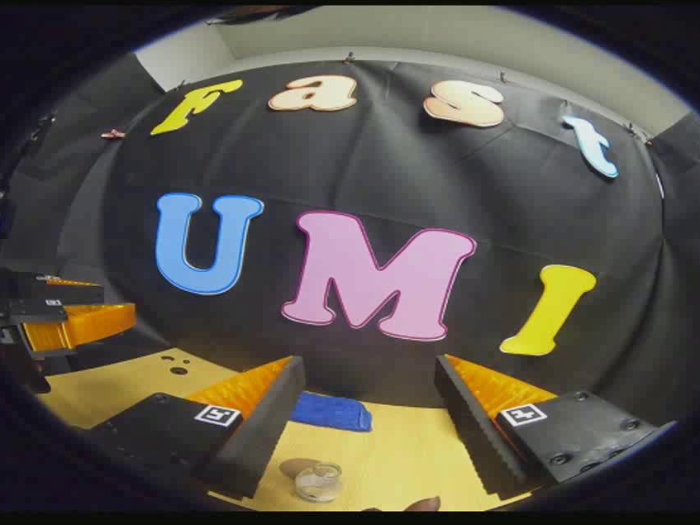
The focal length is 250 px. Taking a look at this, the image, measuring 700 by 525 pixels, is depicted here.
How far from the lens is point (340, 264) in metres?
0.524

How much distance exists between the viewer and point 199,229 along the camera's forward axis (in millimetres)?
558

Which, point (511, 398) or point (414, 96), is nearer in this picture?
point (511, 398)

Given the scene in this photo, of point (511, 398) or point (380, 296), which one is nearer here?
point (511, 398)

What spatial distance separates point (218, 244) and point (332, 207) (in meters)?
0.301

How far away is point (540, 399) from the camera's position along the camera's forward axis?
2.57 inches

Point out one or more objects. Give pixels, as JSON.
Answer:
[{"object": "small clear glass bottle", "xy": [318, 482]}]

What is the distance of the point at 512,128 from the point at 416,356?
71.2 cm

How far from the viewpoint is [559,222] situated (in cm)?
43.8

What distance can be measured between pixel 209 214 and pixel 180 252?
142 millimetres

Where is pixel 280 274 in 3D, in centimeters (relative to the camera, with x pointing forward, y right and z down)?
(55.1, -15.7, 3.0)

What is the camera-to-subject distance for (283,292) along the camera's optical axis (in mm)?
559

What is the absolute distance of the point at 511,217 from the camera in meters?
0.465

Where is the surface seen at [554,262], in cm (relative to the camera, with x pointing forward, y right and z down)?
(45.6, 50.2, -1.2)

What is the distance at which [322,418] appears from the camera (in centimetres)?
57.2

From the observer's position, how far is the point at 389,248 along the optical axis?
1.684ft

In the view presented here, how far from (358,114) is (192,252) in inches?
22.56
